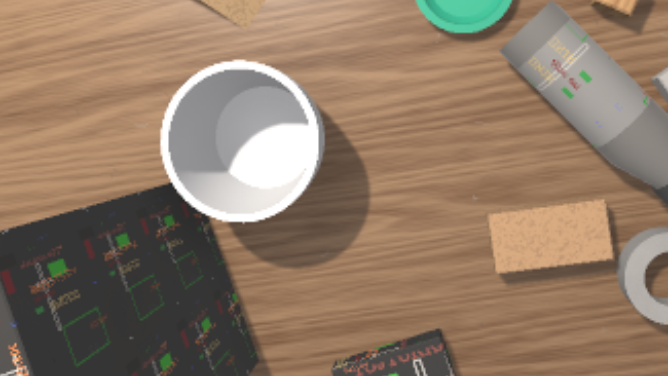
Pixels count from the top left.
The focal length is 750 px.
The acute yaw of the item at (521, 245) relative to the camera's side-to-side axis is 9 deg.
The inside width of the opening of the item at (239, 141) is 0.080 m.
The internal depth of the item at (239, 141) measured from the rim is 0.062 m.
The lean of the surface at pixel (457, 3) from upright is 89 deg.
